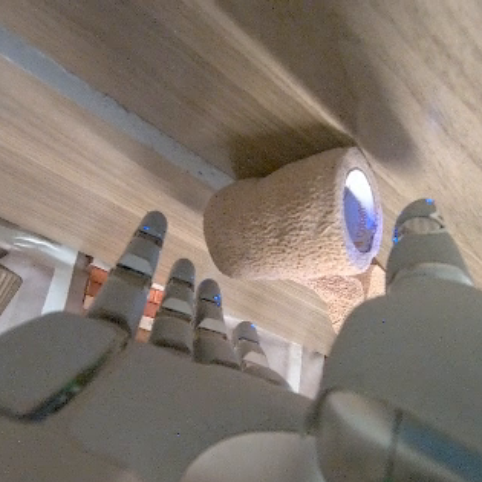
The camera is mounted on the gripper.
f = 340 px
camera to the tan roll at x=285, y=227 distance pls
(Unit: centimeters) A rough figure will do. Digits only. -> 14
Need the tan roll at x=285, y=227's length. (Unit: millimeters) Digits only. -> 83
